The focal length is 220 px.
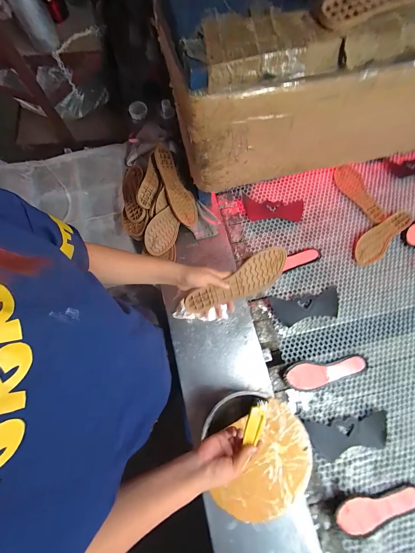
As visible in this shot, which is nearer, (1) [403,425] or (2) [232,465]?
(2) [232,465]

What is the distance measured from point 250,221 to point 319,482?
2.441 ft

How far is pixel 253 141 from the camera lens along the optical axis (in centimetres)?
51.3

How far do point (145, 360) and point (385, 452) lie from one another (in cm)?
67.4

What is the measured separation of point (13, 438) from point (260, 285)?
17.54 inches

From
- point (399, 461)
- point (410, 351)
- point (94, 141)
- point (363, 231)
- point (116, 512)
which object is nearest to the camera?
point (116, 512)

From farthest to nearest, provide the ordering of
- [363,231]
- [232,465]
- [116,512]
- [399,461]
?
[363,231], [399,461], [232,465], [116,512]

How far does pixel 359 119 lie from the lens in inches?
20.33

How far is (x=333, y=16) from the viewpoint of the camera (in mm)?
380

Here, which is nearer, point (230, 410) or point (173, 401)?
point (230, 410)

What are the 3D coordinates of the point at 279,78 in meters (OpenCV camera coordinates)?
(0.129, -0.356, 0.403)

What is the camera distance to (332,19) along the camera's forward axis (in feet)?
1.245

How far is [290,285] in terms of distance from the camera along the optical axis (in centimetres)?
70.3

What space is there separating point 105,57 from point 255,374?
1333 mm

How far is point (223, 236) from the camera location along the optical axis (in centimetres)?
71.8

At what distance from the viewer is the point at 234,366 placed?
2.018 ft

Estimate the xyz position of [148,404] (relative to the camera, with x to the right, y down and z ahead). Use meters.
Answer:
(-0.091, 0.198, 0.348)

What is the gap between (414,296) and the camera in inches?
27.28

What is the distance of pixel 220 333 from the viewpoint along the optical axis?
2.109ft

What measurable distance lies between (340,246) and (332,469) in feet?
2.042

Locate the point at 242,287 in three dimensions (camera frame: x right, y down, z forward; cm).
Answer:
(7.8, 2.5, 49.4)

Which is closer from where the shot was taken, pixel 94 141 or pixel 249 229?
pixel 249 229

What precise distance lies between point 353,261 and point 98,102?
1.275m
